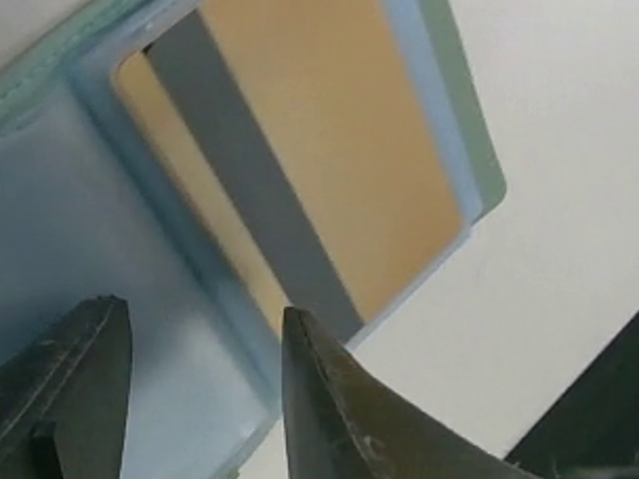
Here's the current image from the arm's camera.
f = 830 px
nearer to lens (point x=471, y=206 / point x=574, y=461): Point x=471, y=206
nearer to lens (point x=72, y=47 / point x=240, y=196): Point x=72, y=47
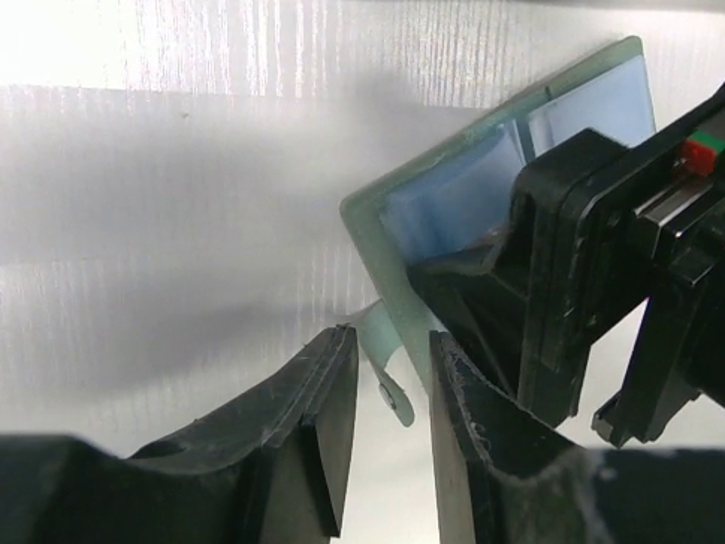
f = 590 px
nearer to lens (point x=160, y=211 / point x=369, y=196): Point x=160, y=211
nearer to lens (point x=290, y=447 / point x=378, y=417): Point x=290, y=447
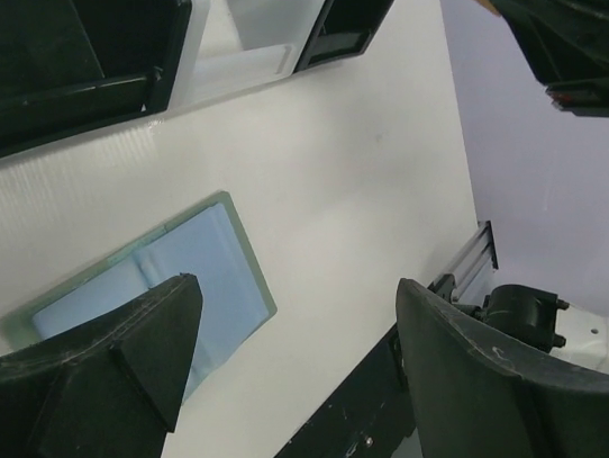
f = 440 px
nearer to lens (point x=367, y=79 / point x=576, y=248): Point x=367, y=79
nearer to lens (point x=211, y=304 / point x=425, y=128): Point x=211, y=304
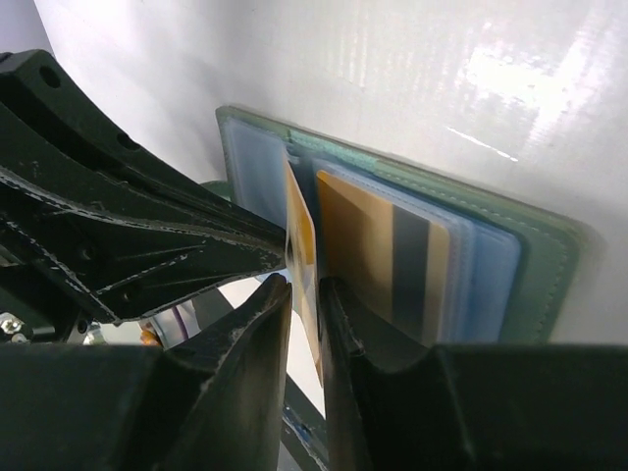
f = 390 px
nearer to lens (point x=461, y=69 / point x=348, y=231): Point x=461, y=69
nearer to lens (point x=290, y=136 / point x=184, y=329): Point x=290, y=136
